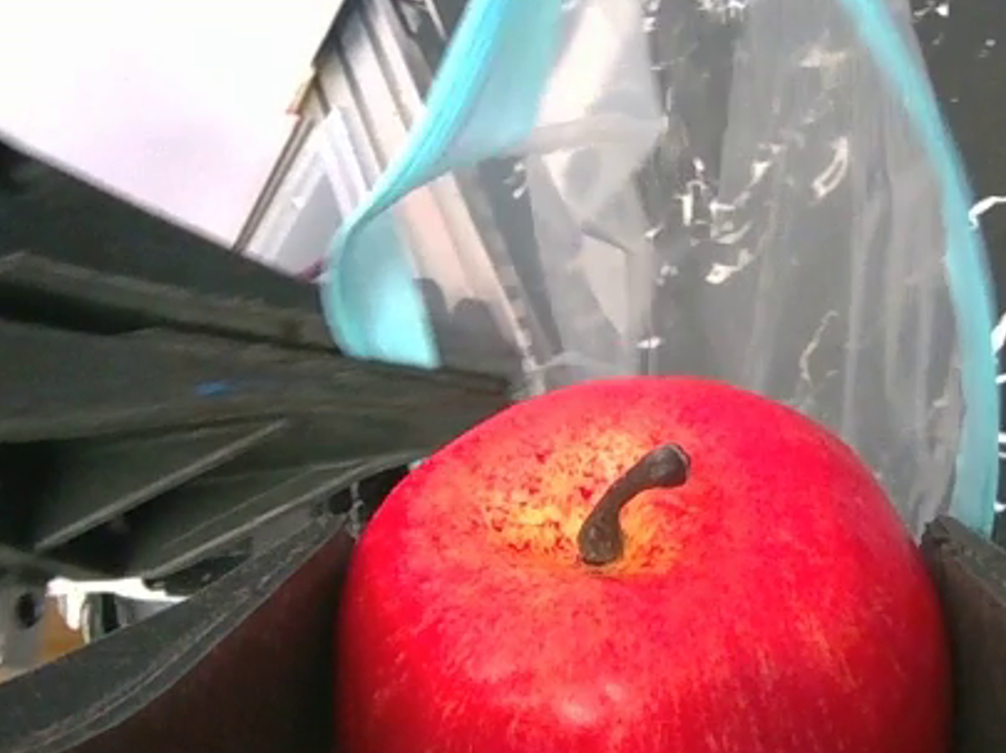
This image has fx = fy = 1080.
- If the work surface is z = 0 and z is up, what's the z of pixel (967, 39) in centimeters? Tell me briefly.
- It's 0.0 centimetres up.
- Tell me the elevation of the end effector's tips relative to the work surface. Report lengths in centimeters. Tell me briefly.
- I'd estimate 18.7 centimetres.
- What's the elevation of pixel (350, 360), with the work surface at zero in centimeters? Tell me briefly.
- It's 21.1 centimetres up.
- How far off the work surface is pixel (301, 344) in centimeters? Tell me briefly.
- Its height is 21.7 centimetres.
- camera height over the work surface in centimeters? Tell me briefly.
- It's 29.0 centimetres up.
